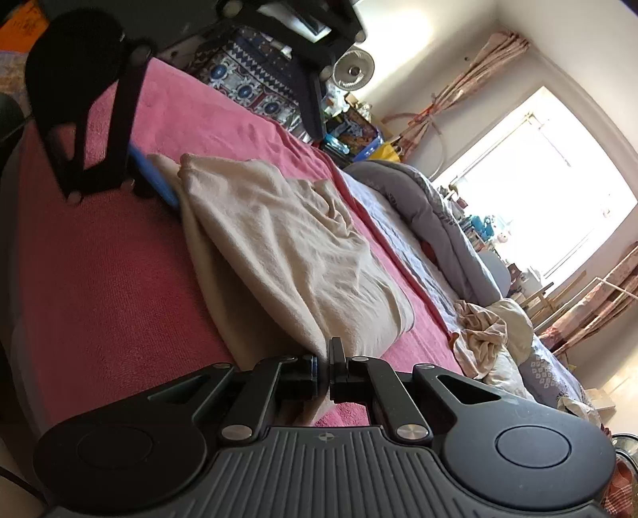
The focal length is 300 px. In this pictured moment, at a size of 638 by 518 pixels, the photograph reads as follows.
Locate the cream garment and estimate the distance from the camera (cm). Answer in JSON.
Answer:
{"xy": [286, 238], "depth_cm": 19.5}

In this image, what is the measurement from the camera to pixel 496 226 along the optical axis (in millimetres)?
2746

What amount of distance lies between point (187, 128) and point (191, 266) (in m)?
0.17

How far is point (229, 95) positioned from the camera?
45.78 inches

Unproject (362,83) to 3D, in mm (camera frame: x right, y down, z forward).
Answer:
(195, -1011, 1327)

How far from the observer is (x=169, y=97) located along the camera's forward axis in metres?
0.24

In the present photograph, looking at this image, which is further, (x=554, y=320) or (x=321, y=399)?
(x=554, y=320)

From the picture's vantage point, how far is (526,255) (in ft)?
8.56

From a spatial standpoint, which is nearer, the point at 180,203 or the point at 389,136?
the point at 180,203

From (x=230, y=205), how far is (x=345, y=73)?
1459mm

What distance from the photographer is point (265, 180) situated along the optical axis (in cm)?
20.4

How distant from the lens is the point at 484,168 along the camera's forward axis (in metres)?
2.73

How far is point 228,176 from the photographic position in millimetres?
180

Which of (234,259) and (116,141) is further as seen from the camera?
(234,259)

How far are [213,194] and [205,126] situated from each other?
0.17 m

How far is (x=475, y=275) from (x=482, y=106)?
201.0cm

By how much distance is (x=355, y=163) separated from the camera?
1161 mm

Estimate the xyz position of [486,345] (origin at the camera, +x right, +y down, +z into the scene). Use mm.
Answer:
(417, 181, 681)
